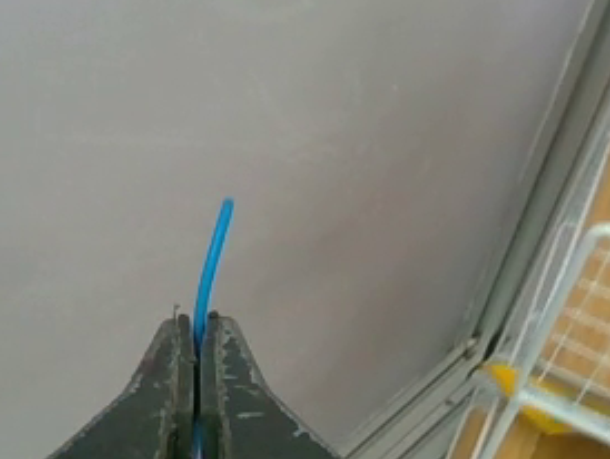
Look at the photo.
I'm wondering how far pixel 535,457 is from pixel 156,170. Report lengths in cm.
About 24.3 cm apart.

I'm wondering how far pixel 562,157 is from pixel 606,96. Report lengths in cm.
About 6.7 cm apart.

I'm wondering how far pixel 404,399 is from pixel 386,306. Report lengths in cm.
About 17.4 cm apart.

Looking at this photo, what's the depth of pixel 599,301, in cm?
The depth is 31.1 cm.

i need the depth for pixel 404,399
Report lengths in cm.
Close to 81.1 cm.

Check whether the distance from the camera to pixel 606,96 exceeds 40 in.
nope

